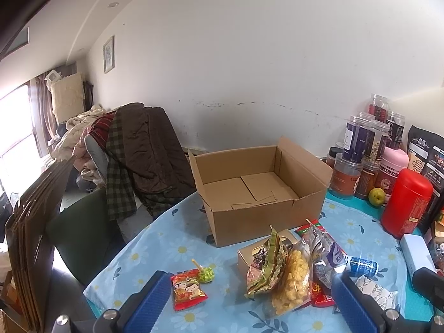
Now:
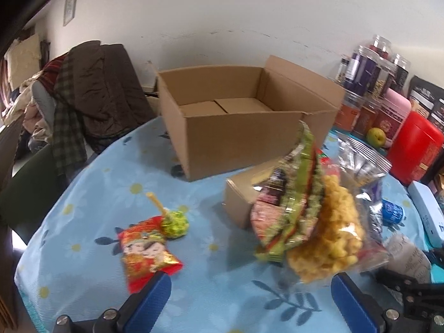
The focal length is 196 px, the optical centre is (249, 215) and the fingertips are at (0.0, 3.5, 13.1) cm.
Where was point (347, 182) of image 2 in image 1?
[306, 255]
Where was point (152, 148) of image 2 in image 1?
[193, 221]
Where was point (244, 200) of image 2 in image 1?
[246, 264]
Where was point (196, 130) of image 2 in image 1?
[220, 219]
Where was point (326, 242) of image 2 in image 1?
[285, 291]
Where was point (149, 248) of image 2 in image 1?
[190, 286]
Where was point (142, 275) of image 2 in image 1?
[184, 300]
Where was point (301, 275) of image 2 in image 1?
[276, 309]
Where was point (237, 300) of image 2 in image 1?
[237, 321]
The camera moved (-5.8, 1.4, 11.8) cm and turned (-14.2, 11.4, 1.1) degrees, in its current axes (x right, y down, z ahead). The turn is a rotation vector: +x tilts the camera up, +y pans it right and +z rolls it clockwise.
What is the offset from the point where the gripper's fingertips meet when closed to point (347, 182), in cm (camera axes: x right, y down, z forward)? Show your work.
In image 1: (306, 255)
Lens distortion: too large to triangulate
Depth by eye ≈ 14.8 cm
Right of the camera ≈ 8.2 cm
Down from the camera ≈ -2.8 cm
Offset = (right, down, depth) - fingertips = (8.2, -2.8, 14.8) - (0.0, 3.5, 13.1) = (8.2, -6.3, 1.7) cm
Would closing now pinch that exact spot? no
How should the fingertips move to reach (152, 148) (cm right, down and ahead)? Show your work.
In image 1: (193, 221)
Lens distortion: too large to triangulate
Depth by eye ≈ 25.0 cm
Right of the camera ≈ -14.1 cm
Down from the camera ≈ -9.8 cm
Offset = (right, down, depth) - fingertips = (-14.1, -9.8, 25.0) - (0.0, 3.5, 13.1) = (-14.1, -13.3, 11.9) cm
Would closing now pinch that exact spot? no
